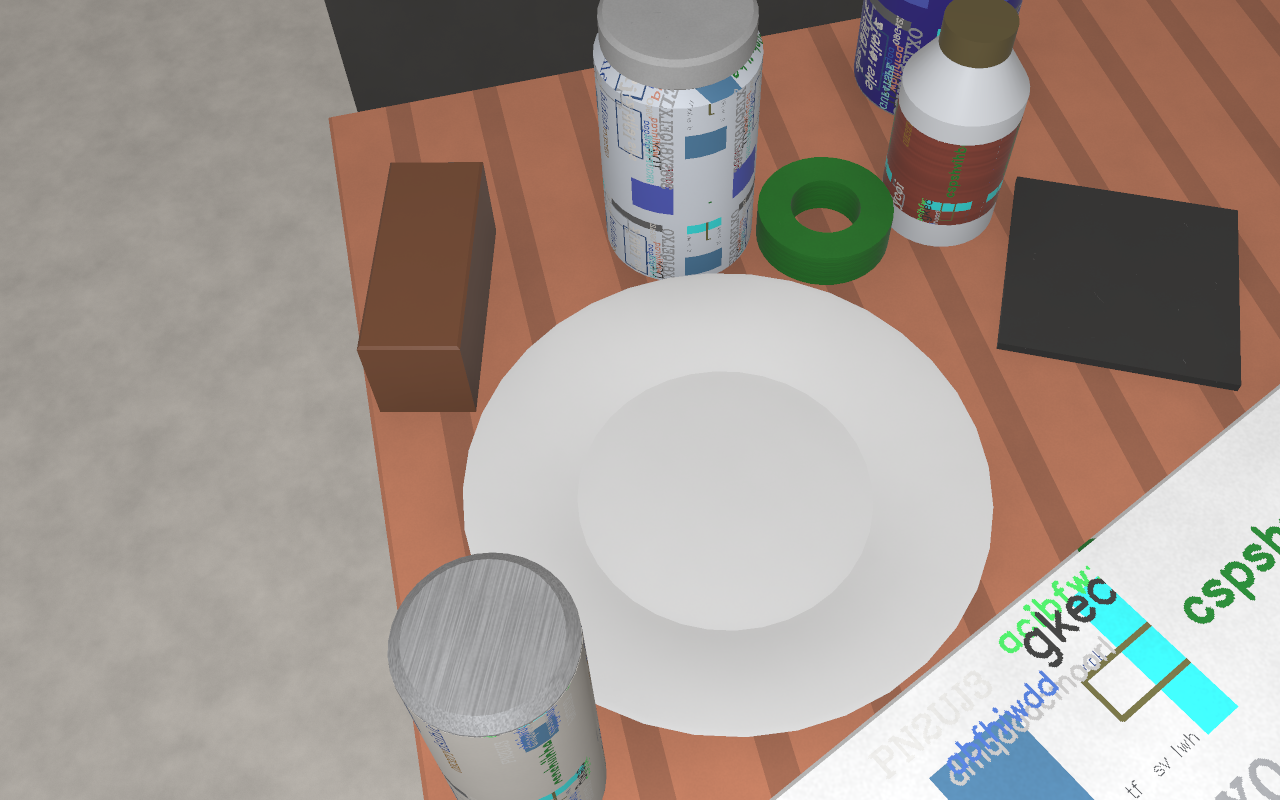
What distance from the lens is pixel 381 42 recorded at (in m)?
0.947

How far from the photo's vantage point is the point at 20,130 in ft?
5.876

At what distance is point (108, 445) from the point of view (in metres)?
1.487

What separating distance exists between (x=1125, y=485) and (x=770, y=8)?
627 millimetres

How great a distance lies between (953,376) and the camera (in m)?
0.534

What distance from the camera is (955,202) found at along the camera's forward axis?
549mm

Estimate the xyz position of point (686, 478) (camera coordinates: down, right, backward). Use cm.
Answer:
(3.2, 1.9, -50.6)

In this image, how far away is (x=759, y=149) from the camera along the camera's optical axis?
0.612 metres

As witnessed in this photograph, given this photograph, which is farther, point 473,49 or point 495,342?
point 473,49

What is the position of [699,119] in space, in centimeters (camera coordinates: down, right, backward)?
(-10.9, 2.3, -47.8)

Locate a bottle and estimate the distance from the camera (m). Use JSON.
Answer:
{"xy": [956, 125], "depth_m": 0.512}

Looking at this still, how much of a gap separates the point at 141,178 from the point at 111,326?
260 millimetres

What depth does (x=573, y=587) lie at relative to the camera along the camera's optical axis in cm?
47.4

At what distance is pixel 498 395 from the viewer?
517 mm

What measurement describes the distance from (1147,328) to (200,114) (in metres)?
1.574

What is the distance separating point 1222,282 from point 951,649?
223mm

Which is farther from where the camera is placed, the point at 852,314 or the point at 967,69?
the point at 852,314

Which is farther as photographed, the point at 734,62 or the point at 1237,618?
the point at 734,62
